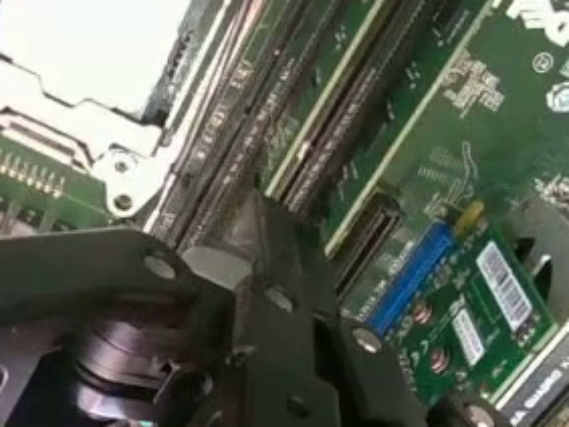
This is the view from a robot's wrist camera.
- viewer distance to the green motherboard at (541, 59): 21.8 centimeters.
- farther one between the spot at (559, 339) and the spot at (366, 200): The spot at (366, 200).
- measured distance the green motherboard at (541, 59) to the spot at (366, 200): 5.8 centimeters.
- the spot at (422, 369) depth estimate: 21.1 centimeters.
- deeper of the spot at (565, 282) and the spot at (118, 208): The spot at (118, 208).
- distance from camera to the spot at (67, 260): 10.5 centimeters.
